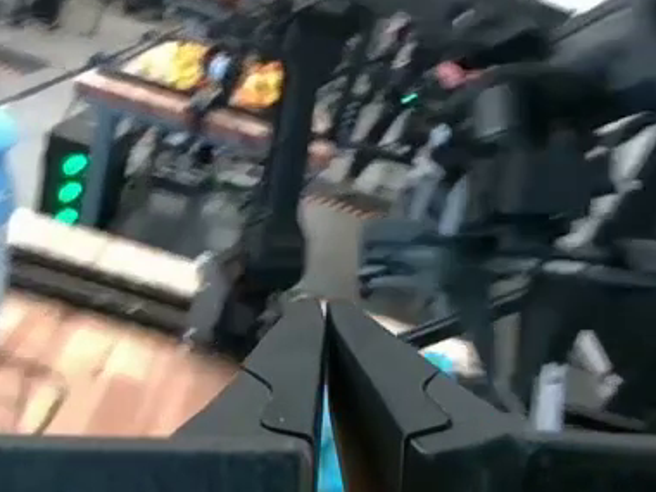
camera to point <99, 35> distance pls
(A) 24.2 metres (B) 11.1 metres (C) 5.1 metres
C
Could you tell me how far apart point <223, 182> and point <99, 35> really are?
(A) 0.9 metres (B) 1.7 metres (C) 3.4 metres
C
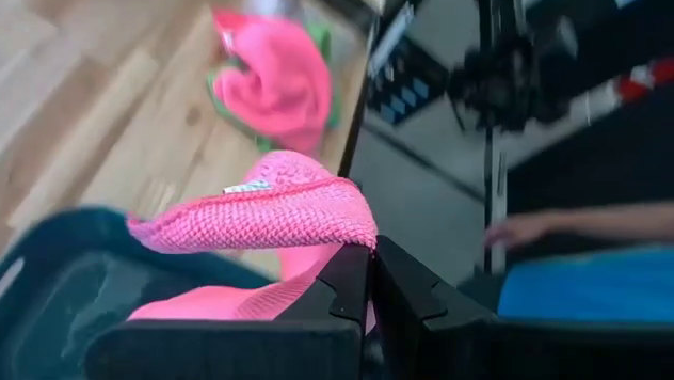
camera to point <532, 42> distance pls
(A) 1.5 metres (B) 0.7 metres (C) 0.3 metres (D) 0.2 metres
B
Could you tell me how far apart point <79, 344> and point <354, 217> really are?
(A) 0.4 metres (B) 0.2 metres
A
